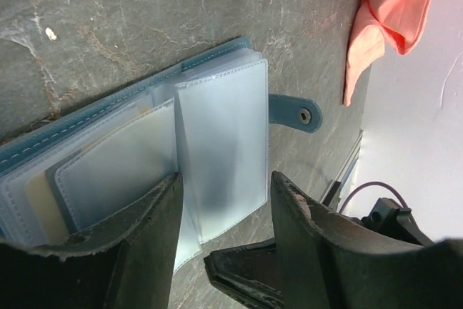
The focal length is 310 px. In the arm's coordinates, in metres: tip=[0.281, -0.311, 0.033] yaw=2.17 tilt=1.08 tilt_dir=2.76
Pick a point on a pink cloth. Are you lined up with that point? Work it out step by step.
Pink cloth: at (393, 11)
Spot straight below the gripper: (206, 172)
Gap right in the image ≈ 0.330 m
Gap up in the image ≈ 0.079 m
Image right, in the arm's axes = (cos(yaw), sin(yaw)) = (cos(2.17), sin(2.17)) = (-0.564, 0.826)
Image up, in the arm's axes = (-sin(yaw), cos(yaw)) = (-0.826, -0.564)
Move = gap right × image right + gap up × image up = 0.330 × (-0.564, 0.826) + 0.079 × (-0.826, -0.564) = (-0.251, 0.228) m
Target = tip + move = (0.281, -0.311) + (-0.251, 0.228) = (0.030, -0.083) m
Distance to move = √((-0.251)² + 0.228²) = 0.339 m
Lined up (within 0.02 m)? 0.339 ≥ 0.02, so no
